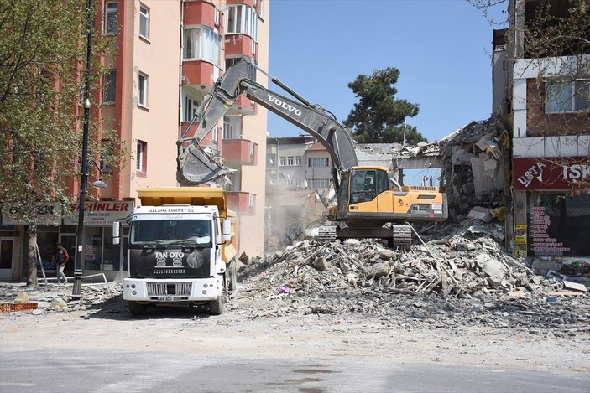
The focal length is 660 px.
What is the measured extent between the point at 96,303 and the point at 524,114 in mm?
16307

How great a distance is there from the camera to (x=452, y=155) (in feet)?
96.8

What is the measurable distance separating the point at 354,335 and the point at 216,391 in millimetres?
6032

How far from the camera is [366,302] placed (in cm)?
1702

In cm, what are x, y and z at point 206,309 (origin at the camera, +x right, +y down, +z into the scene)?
(-238, 303, 1759)

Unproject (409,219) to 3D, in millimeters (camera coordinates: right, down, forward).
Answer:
(3728, 735, 21344)

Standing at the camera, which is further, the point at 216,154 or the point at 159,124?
the point at 159,124

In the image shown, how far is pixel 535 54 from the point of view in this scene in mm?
14914

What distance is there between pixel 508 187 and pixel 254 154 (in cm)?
1606

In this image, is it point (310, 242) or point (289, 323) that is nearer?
point (289, 323)

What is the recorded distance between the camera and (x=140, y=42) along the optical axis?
28438 millimetres

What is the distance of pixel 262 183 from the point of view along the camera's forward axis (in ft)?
138

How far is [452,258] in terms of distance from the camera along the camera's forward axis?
20.8 meters

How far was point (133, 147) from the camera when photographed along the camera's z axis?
2769cm

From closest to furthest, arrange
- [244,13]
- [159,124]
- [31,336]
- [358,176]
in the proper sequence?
1. [31,336]
2. [358,176]
3. [159,124]
4. [244,13]

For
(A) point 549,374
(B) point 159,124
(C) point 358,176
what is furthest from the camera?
(B) point 159,124

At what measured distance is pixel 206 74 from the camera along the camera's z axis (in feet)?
104

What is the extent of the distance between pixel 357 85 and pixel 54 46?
50.5 metres

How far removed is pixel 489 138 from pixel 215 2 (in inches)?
669

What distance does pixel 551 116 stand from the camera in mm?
23891

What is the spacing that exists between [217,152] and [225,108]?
191 cm

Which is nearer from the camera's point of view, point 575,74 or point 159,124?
point 575,74

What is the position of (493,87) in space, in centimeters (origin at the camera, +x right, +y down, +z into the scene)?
(1145, -628, 3791)
